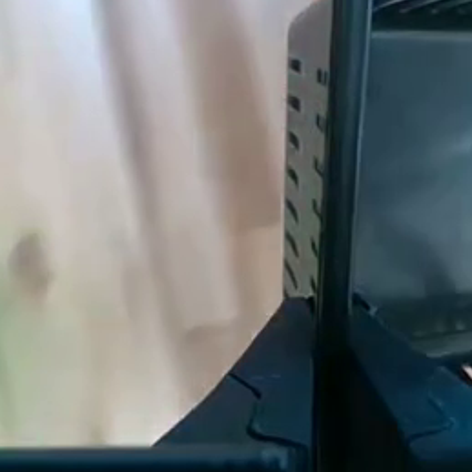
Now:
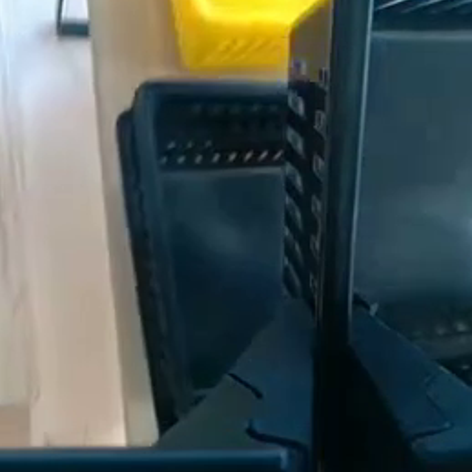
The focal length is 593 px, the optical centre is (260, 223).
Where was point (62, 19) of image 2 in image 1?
out of view
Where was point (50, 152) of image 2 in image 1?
out of view
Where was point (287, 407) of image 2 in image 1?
on the gripper
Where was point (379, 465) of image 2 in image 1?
on the gripper
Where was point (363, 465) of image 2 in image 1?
on the gripper
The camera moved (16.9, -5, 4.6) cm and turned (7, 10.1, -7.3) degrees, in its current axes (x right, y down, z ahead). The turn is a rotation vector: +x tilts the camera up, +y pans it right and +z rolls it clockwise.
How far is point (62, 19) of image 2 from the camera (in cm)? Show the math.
In image 1: out of view, so can't triangulate
Depth ≈ 39.6 cm
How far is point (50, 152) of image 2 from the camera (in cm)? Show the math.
In image 1: out of view, so can't triangulate
Depth ≈ 37.6 cm
